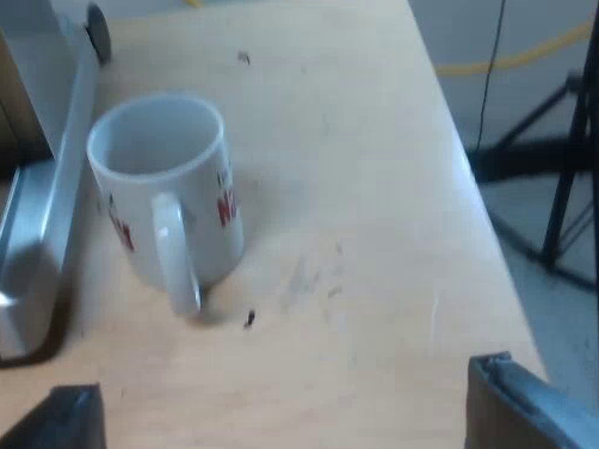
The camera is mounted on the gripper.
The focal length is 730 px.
Width-wise, the white mug comes in at 0.08 m.
The maximum extent of the white mug is roughly 0.14 m.
Straight-line distance, the white mug near x=170, y=194 to the tripod stand near x=563, y=189: 1.06 m.
The tripod stand is at a depth of 1.30 m.
